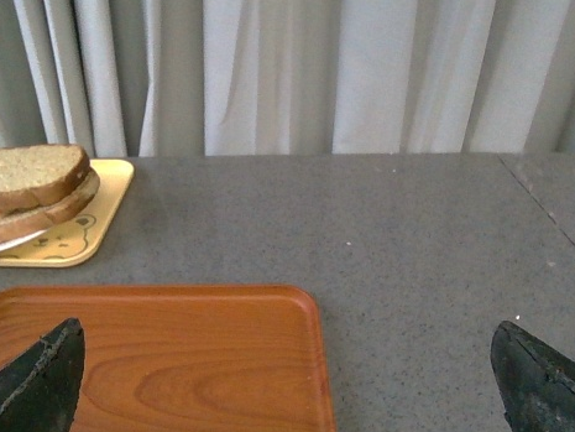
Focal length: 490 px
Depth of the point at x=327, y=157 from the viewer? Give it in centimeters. Somewhere near 71.8 centimeters.
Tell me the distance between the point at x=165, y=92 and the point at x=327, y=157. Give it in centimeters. That's roughly 24.5 centimeters.
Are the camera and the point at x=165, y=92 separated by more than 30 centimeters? yes
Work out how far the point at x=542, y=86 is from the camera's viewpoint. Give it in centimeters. Approximately 65.9 centimeters.
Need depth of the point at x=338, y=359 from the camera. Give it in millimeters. Close to 404 millimeters.
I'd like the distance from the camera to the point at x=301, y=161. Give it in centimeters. Somewhere near 70.5 centimeters.
